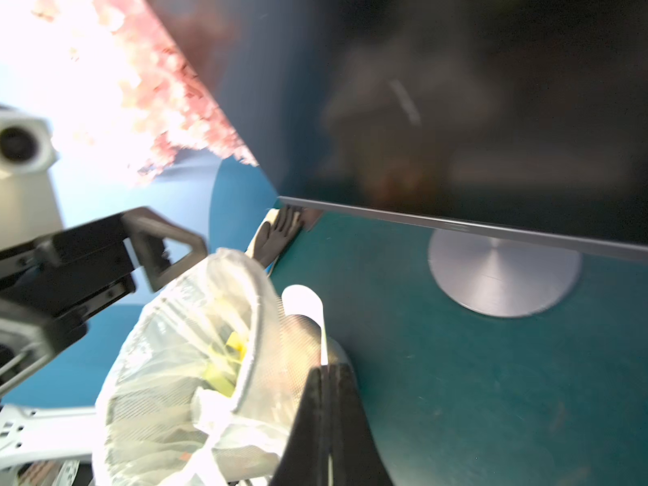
Question: Identify whichever of the spot at pixel (628,100) and the spot at pixel (135,352) lies farther from the camera.
Answer: The spot at pixel (135,352)

Question: Can you tell me whether the spot at pixel (224,449) or the spot at pixel (467,450) is closer to the camera?
Answer: The spot at pixel (224,449)

Question: Depth estimate for the spot at pixel (115,100), please. Use cm.
Answer: 34.3 centimeters

Question: Measure the spot at pixel (135,352) to the spot at pixel (224,449), straight line. Use cm.
Answer: 21.0 centimeters

Question: Determine whether the spot at pixel (406,460) is positioned at a distance of less than 30 centimeters from the camera. (Y/N)
Answer: N

Question: what is distance of the spot at pixel (118,136) to the camera
Use cm.
Answer: 37.4 centimeters

